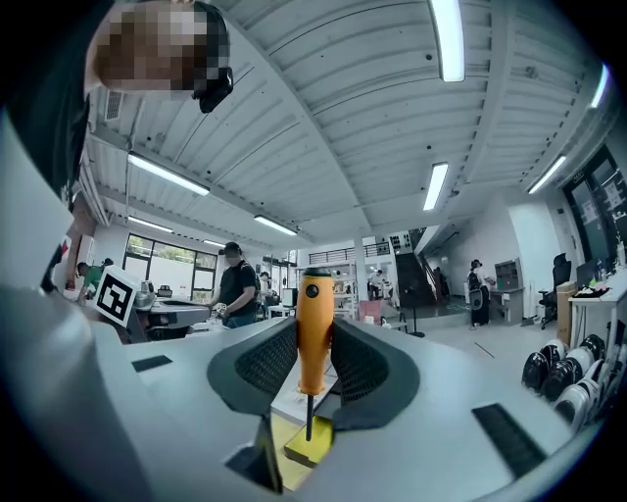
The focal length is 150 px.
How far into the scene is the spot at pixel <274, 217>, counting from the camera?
12 ft
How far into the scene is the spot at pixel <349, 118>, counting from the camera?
4 ft
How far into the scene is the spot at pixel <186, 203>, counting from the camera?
9 ft
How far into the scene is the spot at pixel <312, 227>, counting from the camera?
15 ft
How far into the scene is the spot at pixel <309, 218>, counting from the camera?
13 ft
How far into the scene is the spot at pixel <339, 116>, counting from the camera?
4 ft
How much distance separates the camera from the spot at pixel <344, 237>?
16 ft
